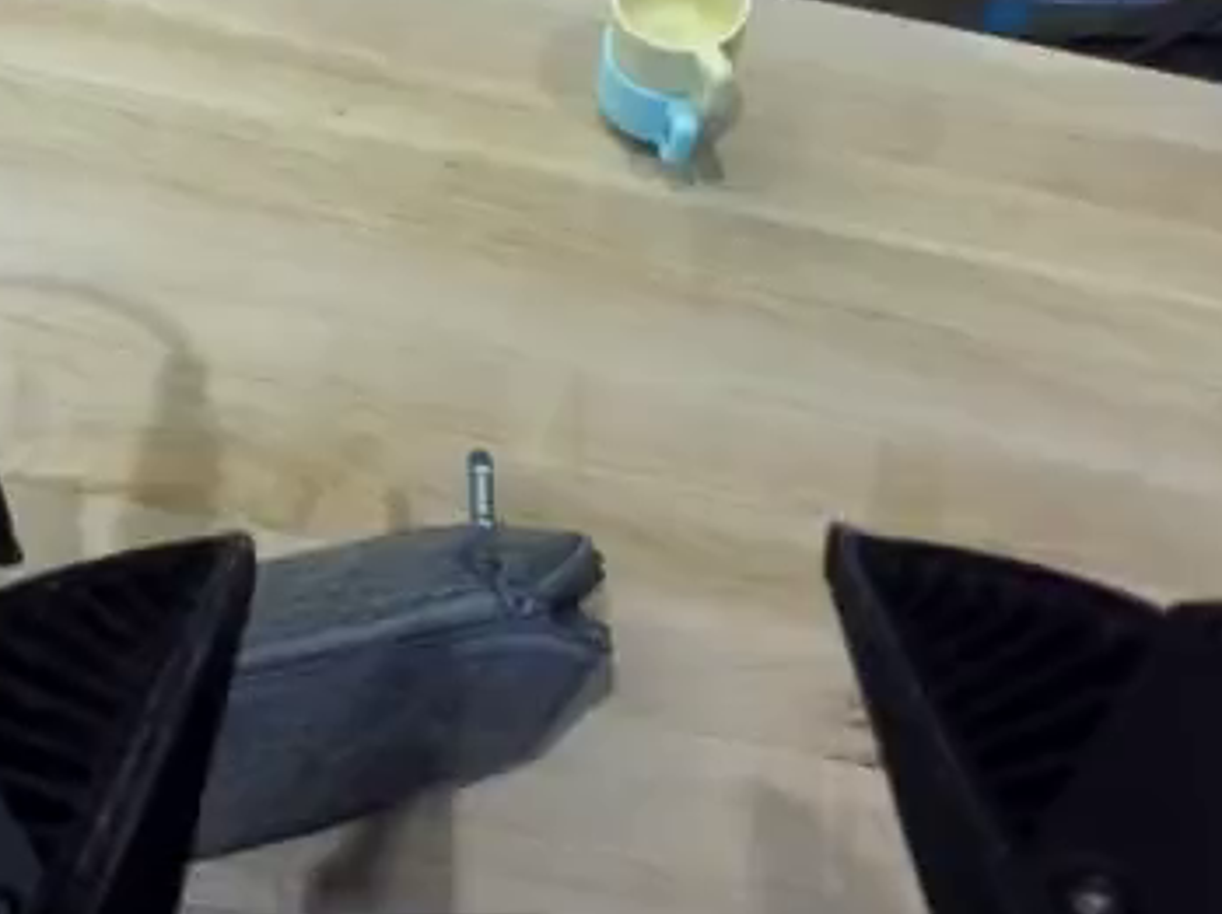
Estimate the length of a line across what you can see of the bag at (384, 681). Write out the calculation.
Actual size ≈ 8.7 cm
Edges: (317, 548), (439, 789)
Size in pixels = sqrt((439 - 317)^2 + (789 - 548)^2) = 270 px
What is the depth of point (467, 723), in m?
0.390
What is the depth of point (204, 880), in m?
0.418
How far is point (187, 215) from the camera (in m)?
0.523
